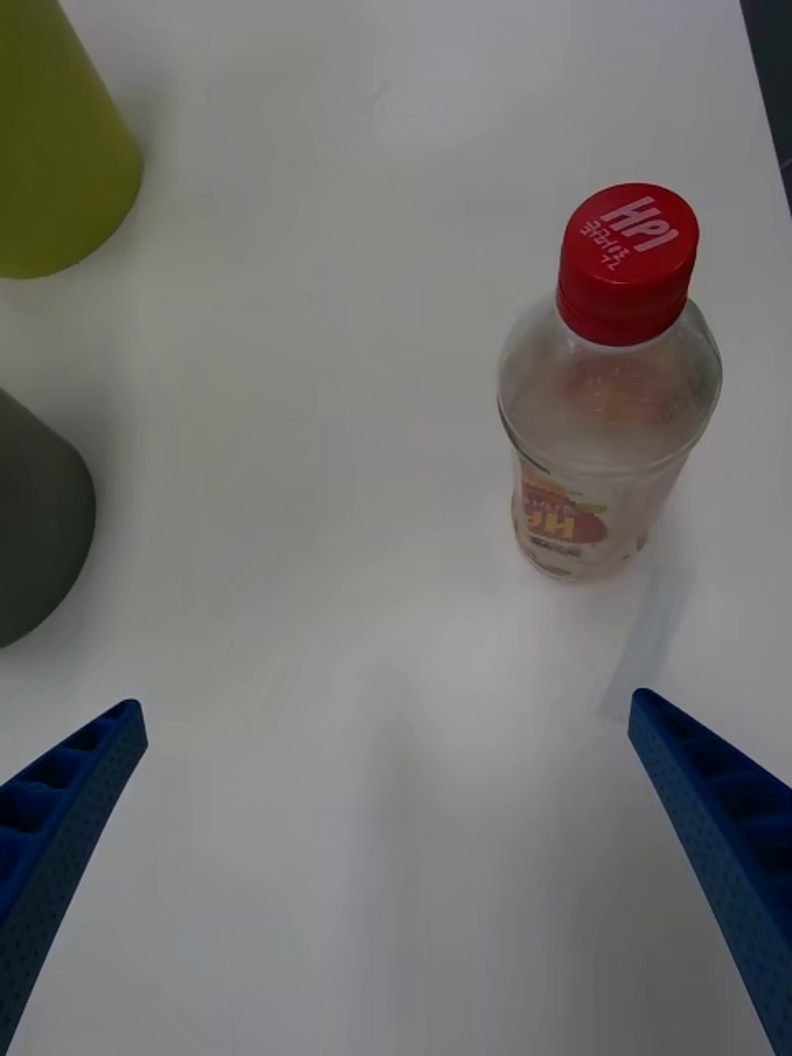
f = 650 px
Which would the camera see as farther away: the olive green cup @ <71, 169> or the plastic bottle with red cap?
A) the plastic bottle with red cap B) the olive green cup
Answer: B
